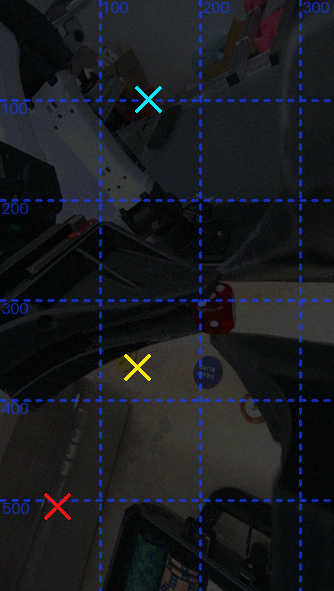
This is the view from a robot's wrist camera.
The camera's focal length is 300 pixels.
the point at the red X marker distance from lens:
0.370 metres
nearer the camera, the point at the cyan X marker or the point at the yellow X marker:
the point at the yellow X marker
